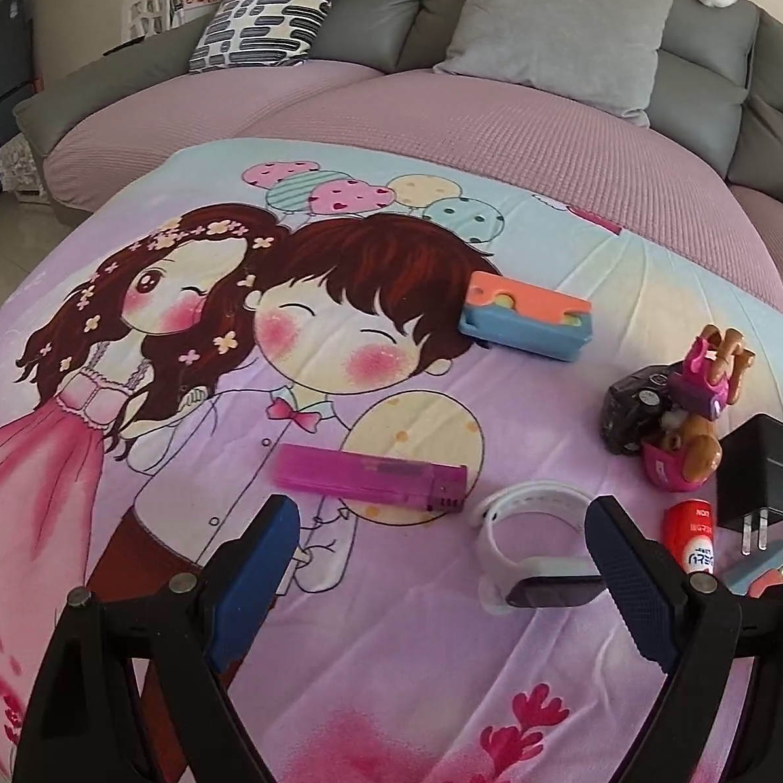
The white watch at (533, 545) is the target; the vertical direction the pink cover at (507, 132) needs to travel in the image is down.
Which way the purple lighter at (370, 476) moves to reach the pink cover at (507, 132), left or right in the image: right.
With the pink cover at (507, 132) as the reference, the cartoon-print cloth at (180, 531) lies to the left in the picture.
